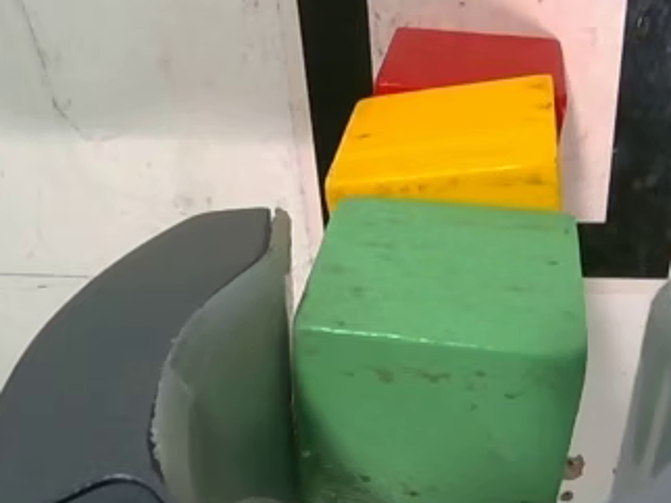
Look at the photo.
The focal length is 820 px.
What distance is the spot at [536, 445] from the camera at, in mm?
106 millimetres
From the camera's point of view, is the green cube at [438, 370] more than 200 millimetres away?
Nope
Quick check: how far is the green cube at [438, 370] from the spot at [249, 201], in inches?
5.9 inches
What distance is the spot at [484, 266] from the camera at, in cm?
11.6 centimetres
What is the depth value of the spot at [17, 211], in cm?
26.5 centimetres
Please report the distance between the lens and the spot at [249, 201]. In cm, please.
24.7 centimetres
